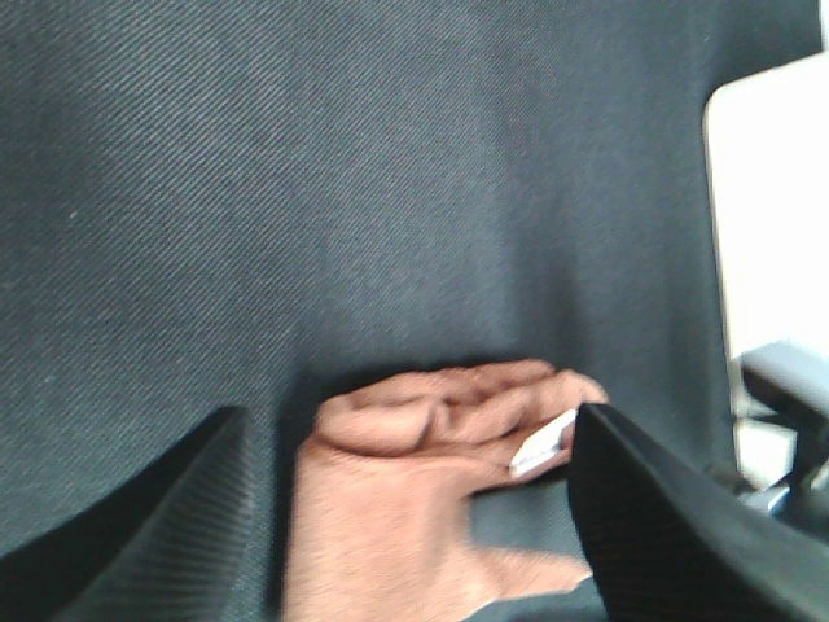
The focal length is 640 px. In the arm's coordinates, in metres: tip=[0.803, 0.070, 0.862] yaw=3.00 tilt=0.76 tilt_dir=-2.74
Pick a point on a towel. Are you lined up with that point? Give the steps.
Towel: at (389, 530)
Going straight down, the gripper lands at: (171, 374)
Gap right in the picture ≈ 0.058 m
Gap up in the picture ≈ -0.051 m
Picture right, in the arm's axes = (cos(yaw), sin(yaw)) = (cos(3.00), sin(3.00)) = (-0.990, 0.141)
Picture up, in the arm's axes = (-sin(yaw), cos(yaw)) = (-0.141, -0.990)
Move = gap right × picture right + gap up × picture up = 0.058 × (-0.990, 0.141) + (-0.051) × (-0.141, -0.990) = (-0.050, 0.059) m
Goal = tip + move = (0.803, 0.070) + (-0.050, 0.059) = (0.753, 0.129) m
Distance to move = √((-0.050)² + 0.059²) = 0.077 m
Lined up (within 0.02 m)? 0.077 ≥ 0.02, so no
